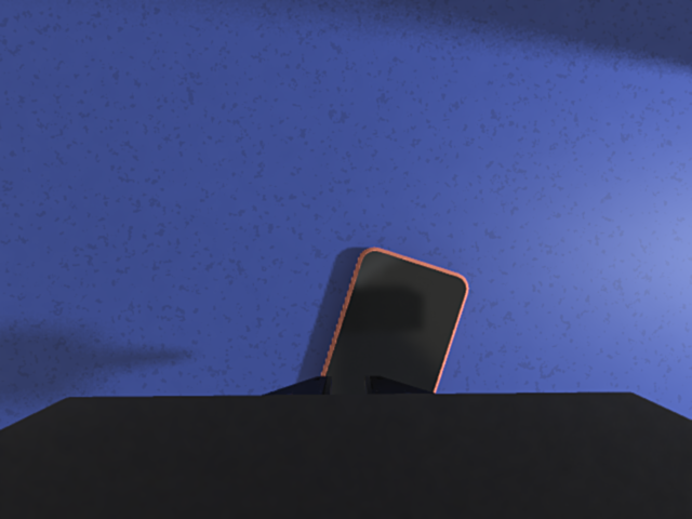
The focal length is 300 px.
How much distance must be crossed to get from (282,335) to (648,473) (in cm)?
15.9

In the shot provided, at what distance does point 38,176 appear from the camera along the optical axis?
0.567ft

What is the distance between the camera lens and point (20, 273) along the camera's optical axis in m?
0.174

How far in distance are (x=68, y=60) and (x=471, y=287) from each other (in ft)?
0.901

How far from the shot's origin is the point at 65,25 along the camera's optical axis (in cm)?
17.1

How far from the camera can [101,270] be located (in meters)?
0.176

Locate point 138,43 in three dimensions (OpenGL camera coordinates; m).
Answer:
(-0.121, 0.126, -0.173)

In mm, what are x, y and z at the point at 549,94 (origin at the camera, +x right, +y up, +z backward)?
(127, 102, -184)

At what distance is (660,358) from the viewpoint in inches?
7.50

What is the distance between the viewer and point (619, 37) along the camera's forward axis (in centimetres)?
18.4

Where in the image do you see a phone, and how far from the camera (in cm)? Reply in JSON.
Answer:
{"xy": [395, 322], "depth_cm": 17.5}

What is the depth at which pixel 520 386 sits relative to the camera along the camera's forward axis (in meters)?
0.187

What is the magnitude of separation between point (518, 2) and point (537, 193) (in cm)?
11.7

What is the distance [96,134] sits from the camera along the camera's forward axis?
0.174m
